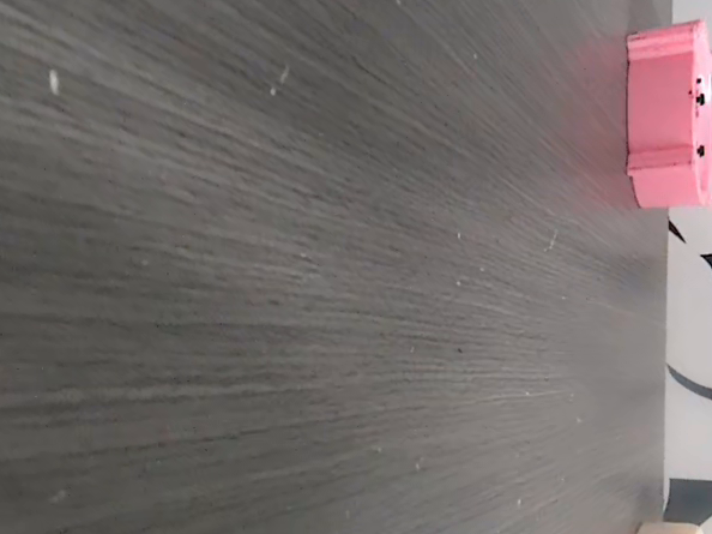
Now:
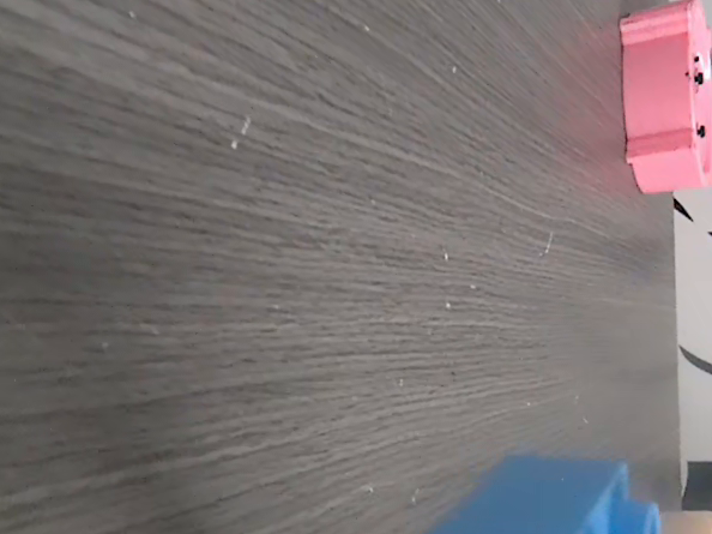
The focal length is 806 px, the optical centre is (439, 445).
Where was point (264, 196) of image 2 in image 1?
[297, 145]
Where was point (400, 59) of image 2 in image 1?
[427, 37]
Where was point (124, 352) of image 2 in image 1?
[162, 272]
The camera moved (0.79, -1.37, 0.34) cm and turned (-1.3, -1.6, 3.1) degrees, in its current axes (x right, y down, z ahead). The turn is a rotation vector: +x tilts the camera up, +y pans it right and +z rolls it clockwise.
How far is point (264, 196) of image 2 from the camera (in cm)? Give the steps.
In image 1: (297, 145)
Lens distortion: small, but non-square pixels can throw off triangulation
Estimated depth ≈ 17.0 cm
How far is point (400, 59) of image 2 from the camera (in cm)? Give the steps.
In image 1: (427, 37)
Lens distortion: small, but non-square pixels can throw off triangulation
Estimated depth ≈ 22.7 cm
